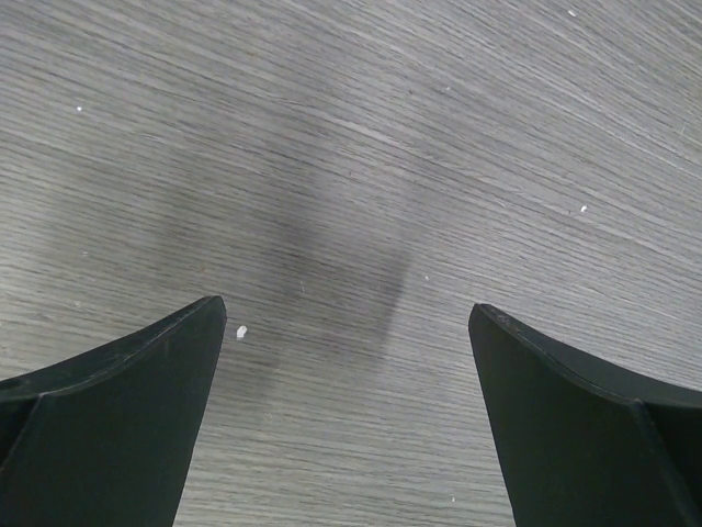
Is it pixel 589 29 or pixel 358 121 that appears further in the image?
pixel 589 29

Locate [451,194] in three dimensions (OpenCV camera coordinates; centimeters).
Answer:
(4.3, -3.0, 18.9)

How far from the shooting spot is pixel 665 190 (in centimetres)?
22.6

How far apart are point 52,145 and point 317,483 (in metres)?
0.17

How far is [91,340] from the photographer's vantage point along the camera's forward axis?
15.3 centimetres

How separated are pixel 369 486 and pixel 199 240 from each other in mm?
131

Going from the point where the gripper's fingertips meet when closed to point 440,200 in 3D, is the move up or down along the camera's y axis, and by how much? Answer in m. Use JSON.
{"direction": "up", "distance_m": 0.045}

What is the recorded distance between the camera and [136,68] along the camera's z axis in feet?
0.48

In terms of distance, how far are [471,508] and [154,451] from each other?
172mm

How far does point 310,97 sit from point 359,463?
156 mm

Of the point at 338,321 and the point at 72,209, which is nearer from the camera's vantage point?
the point at 72,209

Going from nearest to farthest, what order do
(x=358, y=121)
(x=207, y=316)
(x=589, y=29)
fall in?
(x=207, y=316), (x=358, y=121), (x=589, y=29)

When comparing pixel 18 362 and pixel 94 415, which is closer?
pixel 94 415

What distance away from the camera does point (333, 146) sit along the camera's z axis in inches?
6.73

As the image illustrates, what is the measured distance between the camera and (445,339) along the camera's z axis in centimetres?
19.6

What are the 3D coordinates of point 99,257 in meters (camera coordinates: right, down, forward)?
(-0.089, -0.002, 0.151)

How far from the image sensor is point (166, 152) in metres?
0.15

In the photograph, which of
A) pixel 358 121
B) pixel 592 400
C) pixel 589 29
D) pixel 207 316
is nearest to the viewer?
pixel 592 400

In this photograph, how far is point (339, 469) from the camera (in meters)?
0.19

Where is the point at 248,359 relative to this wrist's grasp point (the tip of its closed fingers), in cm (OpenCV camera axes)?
(-3.9, 2.0, 2.1)

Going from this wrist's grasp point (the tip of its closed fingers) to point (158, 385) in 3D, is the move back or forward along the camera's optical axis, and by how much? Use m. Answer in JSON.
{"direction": "back", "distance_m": 0.048}

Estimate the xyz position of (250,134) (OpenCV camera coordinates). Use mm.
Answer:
(-38, -48, 161)

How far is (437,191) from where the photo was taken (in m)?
0.19

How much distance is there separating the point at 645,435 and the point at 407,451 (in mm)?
150

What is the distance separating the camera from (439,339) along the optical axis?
0.20 metres

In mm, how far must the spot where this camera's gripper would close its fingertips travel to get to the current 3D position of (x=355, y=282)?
32
